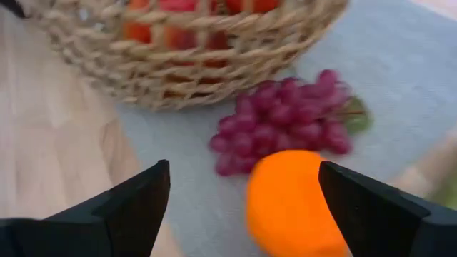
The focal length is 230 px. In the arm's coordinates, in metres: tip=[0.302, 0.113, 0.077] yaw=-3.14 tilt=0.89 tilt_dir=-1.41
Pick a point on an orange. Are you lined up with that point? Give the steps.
Orange: pixel (293, 228)
Going straight down, the gripper lands at: (257, 191)
Gap right in the image ~ 0.019 m
Gap up in the image ~ -0.022 m
Image right, in the arm's axes = (cos(yaw), sin(yaw)) = (cos(-3.14), sin(-3.14)) = (-1.000, -0.002)
Image up, in the arm's axes = (-sin(yaw), cos(yaw)) = (0.002, -1.000)
Move = gap right * image right + gap up * image up = 0.019 * (-1.000, -0.002) + (-0.022) * (0.002, -1.000) = (-0.019, 0.022) m
Target = tip + move = (0.302, 0.113) + (-0.019, 0.022) = (0.283, 0.135) m
Distance to move = sqrt((-0.019)**2 + 0.022**2) = 0.029 m
Lined up (within 0.02 m)? 0.029 >= 0.02, so no
